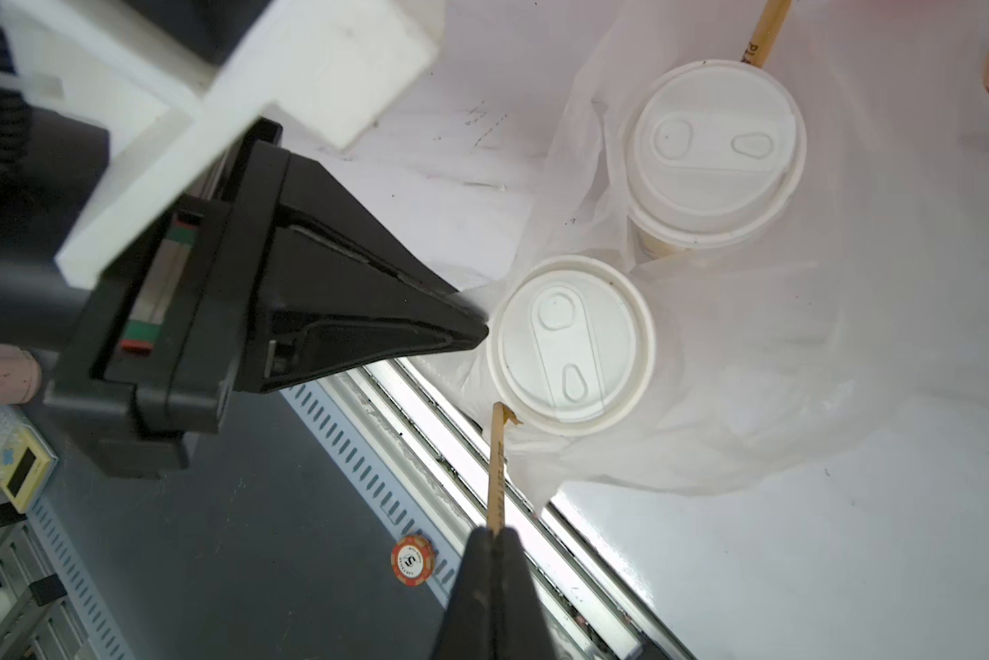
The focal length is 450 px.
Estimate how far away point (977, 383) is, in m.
0.322
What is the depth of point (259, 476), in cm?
48.2
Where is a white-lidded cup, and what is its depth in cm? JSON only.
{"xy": [570, 336], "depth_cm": 22.1}
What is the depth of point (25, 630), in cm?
54.3
